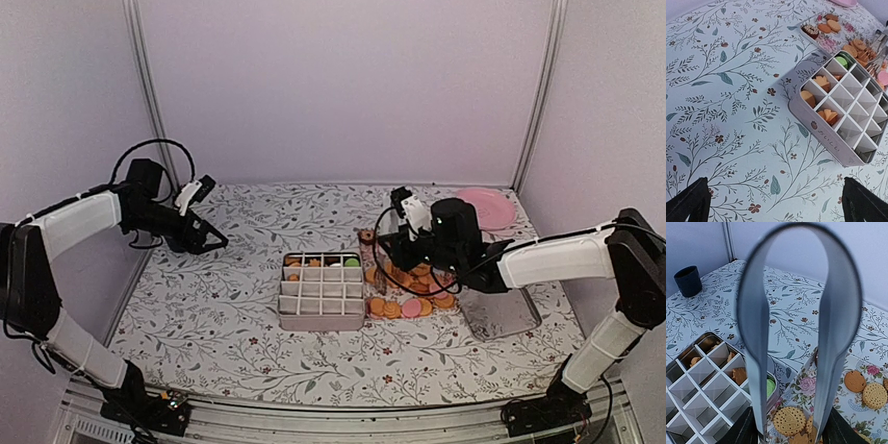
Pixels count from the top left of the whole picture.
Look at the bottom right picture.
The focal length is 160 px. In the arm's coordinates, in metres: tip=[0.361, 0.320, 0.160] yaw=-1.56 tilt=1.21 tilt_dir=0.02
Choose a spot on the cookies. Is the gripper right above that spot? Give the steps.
Cookies: pixel (789, 420)
Where the gripper would land: (791, 436)
Offset right in the picture: about -0.003 m
Offset up in the picture: about 0.025 m
Picture right, in the arm's axes = (cos(yaw), sin(yaw)) = (cos(-1.56), sin(-1.56)) = (0.011, -1.000)
Picture up, in the arm's axes = (-sin(yaw), cos(yaw)) = (1.000, 0.011)
Move = offset right * picture right + offset up * picture up = -0.003 * (0.011, -1.000) + 0.025 * (1.000, 0.011) = (0.025, 0.003) m
Target = tip + move = (0.361, 0.320) + (0.025, 0.003) = (0.386, 0.323) m
Length of the move = sqrt(0.025^2 + 0.003^2) = 0.025 m
Lined up (within 0.02 m)? 0.025 >= 0.02, so no
